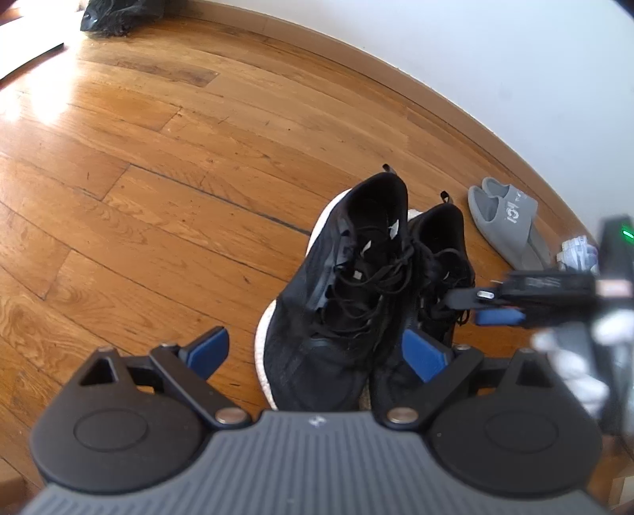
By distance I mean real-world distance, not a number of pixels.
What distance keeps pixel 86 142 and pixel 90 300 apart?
0.761 feet

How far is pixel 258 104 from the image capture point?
418 millimetres

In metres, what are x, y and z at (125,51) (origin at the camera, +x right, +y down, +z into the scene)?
(-0.407, -0.437, 0.376)

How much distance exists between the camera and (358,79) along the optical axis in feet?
1.910

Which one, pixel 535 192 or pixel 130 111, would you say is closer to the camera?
pixel 130 111

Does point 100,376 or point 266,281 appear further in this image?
point 266,281

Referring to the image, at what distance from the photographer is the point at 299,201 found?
35.9 centimetres

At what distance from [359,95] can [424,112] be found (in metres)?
0.198

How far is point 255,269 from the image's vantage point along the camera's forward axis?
0.982 ft

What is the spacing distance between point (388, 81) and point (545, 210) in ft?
2.053

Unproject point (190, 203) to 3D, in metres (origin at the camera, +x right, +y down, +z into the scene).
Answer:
(-0.148, -0.067, 0.303)

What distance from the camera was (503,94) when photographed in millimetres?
528

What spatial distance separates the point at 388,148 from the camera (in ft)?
1.596

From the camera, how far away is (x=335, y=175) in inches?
15.85

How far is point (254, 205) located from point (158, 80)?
322 millimetres

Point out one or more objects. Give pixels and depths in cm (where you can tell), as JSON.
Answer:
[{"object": "black bag", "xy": [115, 15]}, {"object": "white wall", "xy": [475, 59], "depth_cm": 48.2}]

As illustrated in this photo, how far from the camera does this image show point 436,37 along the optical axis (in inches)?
18.48

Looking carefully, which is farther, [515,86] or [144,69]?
[515,86]
